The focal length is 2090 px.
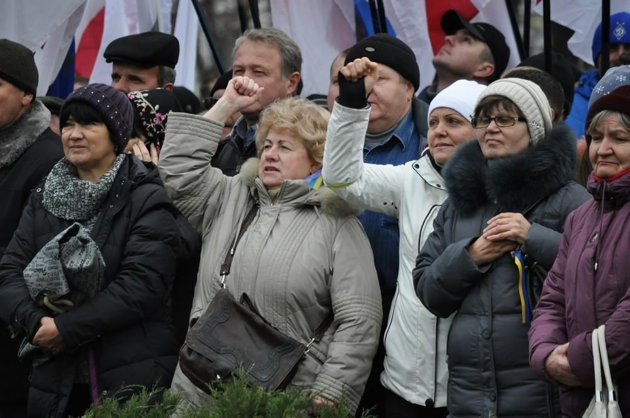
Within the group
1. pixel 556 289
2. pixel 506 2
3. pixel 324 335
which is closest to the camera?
pixel 556 289

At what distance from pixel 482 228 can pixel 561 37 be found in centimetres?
2064

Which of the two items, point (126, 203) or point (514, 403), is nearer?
point (514, 403)

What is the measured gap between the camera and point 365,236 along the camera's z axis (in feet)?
31.9

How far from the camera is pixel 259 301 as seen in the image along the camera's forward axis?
30.6ft

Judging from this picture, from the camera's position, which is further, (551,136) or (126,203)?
(126,203)

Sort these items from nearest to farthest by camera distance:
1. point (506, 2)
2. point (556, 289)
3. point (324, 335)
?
point (556, 289), point (324, 335), point (506, 2)

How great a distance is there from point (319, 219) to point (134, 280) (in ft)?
2.96

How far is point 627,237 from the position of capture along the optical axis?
7.16 m

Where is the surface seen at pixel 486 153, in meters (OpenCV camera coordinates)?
(0.71, -0.23, 8.62)

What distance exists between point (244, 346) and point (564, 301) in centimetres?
182

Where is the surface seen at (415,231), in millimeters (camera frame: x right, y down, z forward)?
(445, 99, 9258)

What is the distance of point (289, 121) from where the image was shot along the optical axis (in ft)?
32.9

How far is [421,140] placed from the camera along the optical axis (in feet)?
34.8

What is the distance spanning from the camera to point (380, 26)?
15602 mm

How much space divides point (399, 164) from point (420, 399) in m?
1.94

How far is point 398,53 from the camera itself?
10.6 meters

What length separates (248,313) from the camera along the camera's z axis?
29.8 feet

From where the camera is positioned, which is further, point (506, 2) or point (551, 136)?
point (506, 2)

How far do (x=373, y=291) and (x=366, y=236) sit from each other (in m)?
0.42

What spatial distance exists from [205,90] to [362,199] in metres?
25.8

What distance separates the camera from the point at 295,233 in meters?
9.52

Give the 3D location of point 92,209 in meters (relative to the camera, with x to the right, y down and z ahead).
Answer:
(-1.06, 0.00, 10.00)
